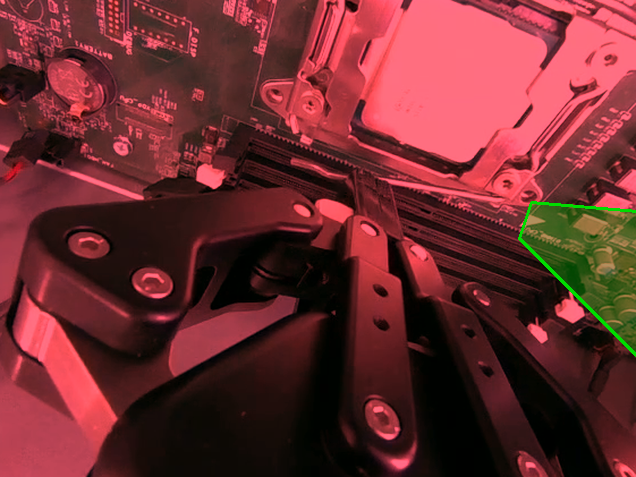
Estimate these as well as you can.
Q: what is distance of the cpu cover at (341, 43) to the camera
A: 12.4cm
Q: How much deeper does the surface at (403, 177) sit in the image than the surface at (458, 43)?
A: 4.4cm
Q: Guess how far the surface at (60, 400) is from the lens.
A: 7.9cm
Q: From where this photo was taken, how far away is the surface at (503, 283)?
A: 18.3cm
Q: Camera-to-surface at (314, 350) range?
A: 8.1cm
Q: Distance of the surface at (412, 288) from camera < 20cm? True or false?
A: True
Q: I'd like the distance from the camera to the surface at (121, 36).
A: 14.3cm
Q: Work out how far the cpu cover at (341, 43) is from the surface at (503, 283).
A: 11.8cm
